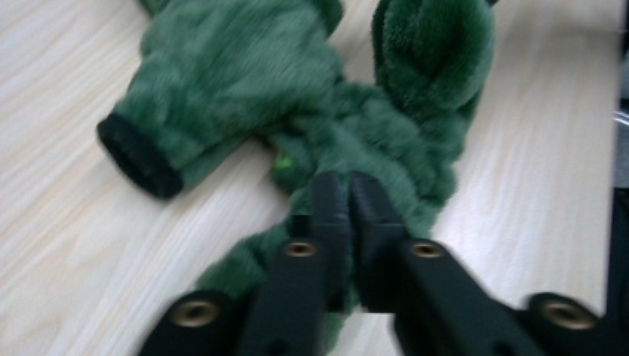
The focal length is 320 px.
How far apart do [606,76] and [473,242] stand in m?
0.19

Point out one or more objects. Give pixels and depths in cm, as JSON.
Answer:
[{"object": "black cuff", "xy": [137, 157], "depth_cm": 14.8}, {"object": "fur", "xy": [359, 146], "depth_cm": 16.1}]

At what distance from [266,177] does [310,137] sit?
0.04 metres

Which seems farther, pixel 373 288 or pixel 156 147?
pixel 156 147

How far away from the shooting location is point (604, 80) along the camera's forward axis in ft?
0.80

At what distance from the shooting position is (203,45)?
0.16 meters

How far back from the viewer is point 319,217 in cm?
8.4

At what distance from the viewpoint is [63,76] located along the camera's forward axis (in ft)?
0.67

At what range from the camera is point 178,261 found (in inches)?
6.29

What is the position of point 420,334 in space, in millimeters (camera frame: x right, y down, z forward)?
(21, 31, 63)

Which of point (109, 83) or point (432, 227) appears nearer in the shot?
point (432, 227)

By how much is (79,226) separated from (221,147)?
0.270 ft

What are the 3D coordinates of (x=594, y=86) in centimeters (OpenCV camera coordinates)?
(21.3, -6.9, 24.1)

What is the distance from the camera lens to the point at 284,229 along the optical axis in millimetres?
137

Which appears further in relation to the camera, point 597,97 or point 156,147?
point 597,97

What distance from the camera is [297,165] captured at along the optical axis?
0.16 meters

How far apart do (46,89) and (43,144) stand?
4.2 cm

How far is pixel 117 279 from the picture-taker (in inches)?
6.04
